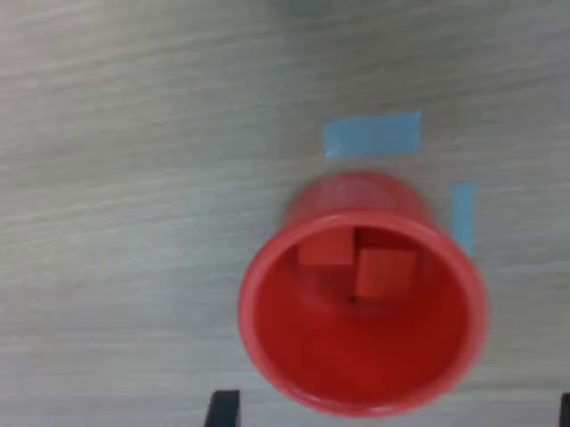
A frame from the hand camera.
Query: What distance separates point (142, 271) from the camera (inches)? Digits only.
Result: 12
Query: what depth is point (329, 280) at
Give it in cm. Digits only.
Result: 28
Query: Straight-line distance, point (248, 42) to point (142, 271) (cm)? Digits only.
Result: 14
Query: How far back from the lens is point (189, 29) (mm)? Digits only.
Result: 242
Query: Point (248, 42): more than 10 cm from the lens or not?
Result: yes
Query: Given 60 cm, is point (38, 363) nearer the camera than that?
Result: yes
